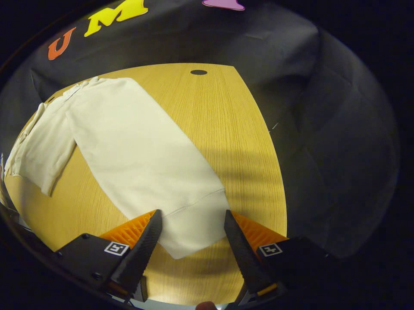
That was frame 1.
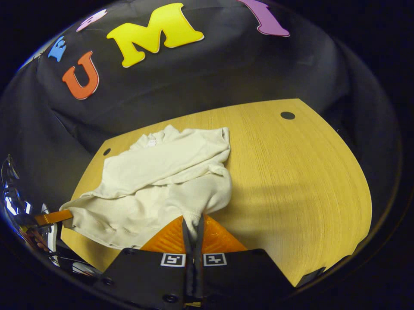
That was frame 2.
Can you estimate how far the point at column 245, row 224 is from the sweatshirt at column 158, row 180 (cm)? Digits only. 23.4
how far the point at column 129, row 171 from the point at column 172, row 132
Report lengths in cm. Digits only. 22.3
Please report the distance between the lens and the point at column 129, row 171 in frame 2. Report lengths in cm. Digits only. 37.8
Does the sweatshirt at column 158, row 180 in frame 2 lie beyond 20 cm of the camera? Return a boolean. True
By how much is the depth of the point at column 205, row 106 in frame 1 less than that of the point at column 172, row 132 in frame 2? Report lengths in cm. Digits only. 24.3
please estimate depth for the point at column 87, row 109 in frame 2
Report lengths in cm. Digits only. 53.3
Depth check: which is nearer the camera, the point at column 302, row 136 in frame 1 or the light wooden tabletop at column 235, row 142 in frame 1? light wooden tabletop at column 235, row 142 in frame 1
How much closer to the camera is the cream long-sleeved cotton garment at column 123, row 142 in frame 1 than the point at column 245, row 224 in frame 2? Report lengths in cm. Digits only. 4.0
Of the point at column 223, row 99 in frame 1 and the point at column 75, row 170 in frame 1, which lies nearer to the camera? point at column 75, row 170 in frame 1
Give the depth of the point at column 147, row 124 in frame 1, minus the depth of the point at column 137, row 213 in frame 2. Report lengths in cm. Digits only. -5.5
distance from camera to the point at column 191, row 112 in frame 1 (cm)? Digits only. 24.0
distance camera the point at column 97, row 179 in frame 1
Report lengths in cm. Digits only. 14.9
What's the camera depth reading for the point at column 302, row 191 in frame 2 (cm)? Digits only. 23.9
